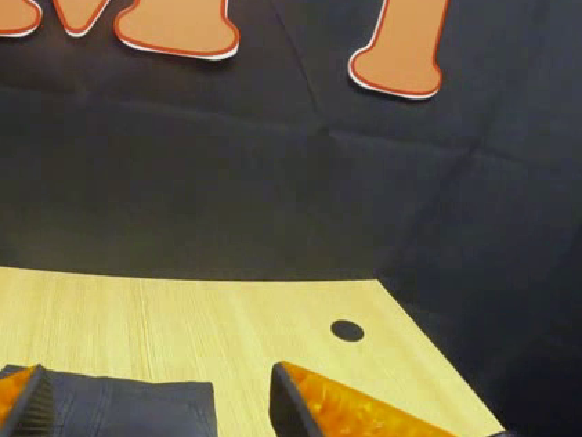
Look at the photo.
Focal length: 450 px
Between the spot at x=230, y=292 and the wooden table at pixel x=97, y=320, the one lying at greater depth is the spot at x=230, y=292.
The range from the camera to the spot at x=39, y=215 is 53.9 cm.
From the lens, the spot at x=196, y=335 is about 56.0 cm away.
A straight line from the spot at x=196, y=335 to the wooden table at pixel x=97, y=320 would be 13.4 cm long.
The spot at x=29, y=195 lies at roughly 51.8 cm from the camera.
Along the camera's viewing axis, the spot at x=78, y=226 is 56.7 cm out.
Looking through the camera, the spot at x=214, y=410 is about 42.8 cm away.
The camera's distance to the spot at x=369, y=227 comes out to 73.2 cm.
